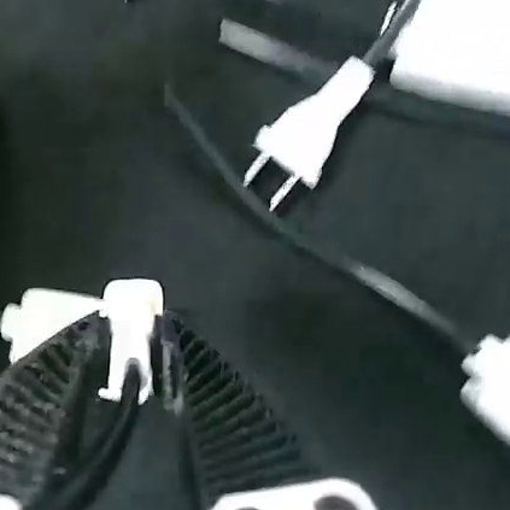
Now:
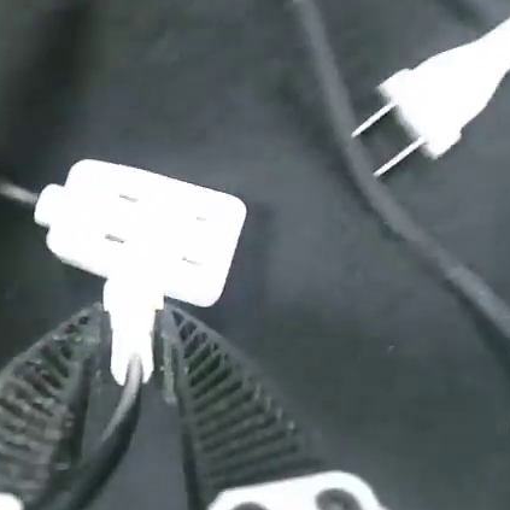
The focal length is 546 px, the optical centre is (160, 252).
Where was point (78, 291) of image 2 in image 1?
hidden
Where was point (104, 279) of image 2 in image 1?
hidden
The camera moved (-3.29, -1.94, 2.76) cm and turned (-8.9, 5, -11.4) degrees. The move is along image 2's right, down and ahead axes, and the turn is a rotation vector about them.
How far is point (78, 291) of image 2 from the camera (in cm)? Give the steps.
Same point in image 1: hidden, so can't triangulate
Depth by eye: about 17.8 cm
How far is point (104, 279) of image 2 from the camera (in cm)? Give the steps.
Same point in image 1: hidden, so can't triangulate
Depth by eye: about 17.7 cm
